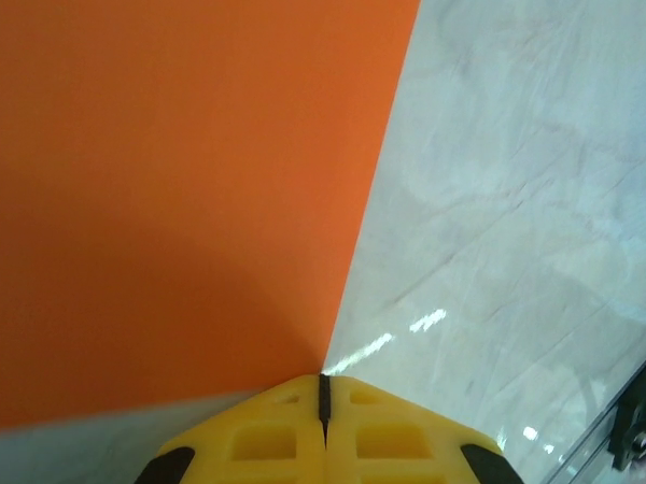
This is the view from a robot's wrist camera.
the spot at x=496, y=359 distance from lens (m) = 0.147
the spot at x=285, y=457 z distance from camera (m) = 0.071
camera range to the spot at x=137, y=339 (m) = 0.065
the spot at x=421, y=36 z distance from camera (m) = 0.085
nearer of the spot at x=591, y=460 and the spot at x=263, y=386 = spot at x=263, y=386
